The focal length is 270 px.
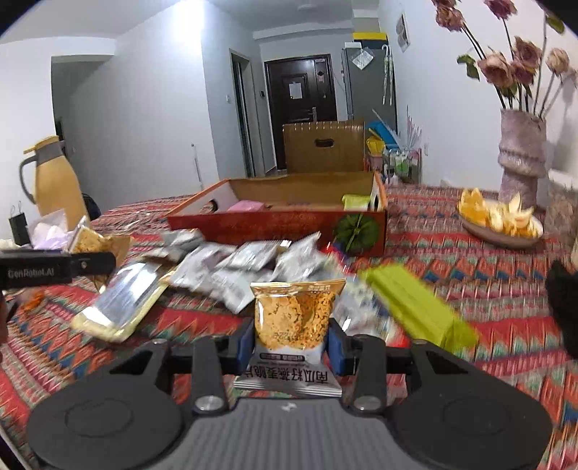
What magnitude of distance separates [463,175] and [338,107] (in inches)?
145.72

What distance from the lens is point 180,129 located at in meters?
2.550

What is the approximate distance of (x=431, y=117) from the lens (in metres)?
1.358

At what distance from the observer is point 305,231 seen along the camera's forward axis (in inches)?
13.45

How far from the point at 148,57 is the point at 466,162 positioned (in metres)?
3.316

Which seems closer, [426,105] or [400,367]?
[400,367]

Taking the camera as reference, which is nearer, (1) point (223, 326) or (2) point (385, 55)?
(1) point (223, 326)

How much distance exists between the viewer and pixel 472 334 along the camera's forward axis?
0.189m

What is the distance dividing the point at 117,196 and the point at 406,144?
362.8 centimetres

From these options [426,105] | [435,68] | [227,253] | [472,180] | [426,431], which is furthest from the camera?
[426,105]

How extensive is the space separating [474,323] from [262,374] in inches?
8.45

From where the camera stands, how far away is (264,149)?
13.849 feet

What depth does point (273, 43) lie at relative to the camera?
3.510 metres

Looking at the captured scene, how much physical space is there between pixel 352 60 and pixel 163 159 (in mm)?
2433

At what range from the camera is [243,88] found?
3.368m

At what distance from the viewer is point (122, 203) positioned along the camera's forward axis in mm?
3183

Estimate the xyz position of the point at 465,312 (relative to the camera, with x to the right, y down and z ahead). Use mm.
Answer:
(177, 52, 227)

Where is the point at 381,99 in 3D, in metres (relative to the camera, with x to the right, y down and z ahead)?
(0.988, -1.752, 2.421)

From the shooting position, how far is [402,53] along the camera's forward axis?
5.503ft

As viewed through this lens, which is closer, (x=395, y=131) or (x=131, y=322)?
(x=131, y=322)

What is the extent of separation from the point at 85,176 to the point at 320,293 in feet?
14.845

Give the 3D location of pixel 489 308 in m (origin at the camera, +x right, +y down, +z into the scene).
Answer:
(0.211, 0.050, 0.225)

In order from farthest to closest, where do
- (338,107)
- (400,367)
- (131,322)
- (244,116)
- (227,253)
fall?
(338,107), (244,116), (227,253), (131,322), (400,367)
